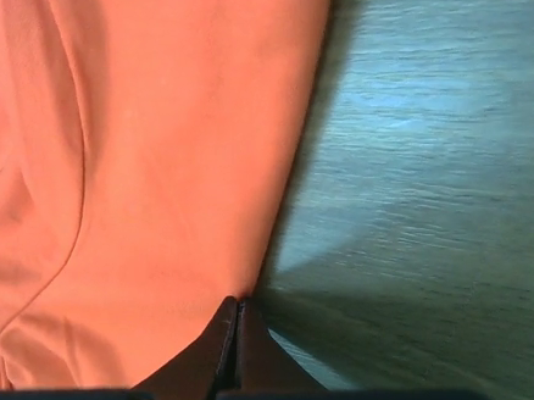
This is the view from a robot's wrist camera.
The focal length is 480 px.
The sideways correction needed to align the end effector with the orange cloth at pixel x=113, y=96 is 4.1 centimeters to the left.
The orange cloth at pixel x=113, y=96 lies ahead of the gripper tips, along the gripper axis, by 5.7 centimeters.
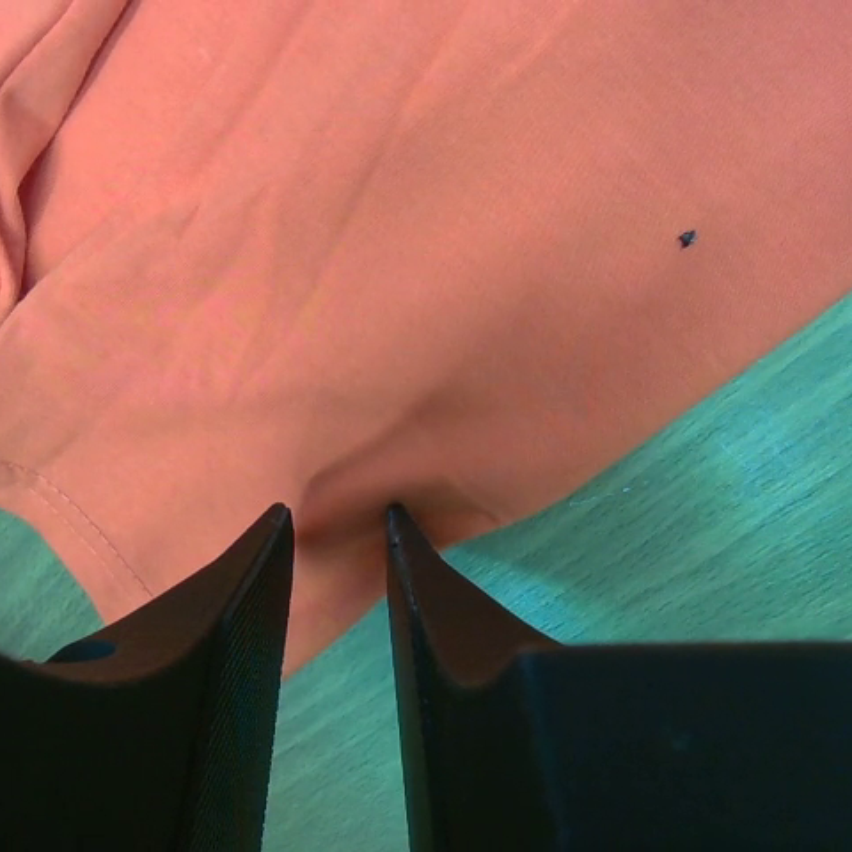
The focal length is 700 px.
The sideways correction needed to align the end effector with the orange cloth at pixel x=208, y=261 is 2.7 centimeters to the left.
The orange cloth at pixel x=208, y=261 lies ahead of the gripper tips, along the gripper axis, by 4.0 centimeters.
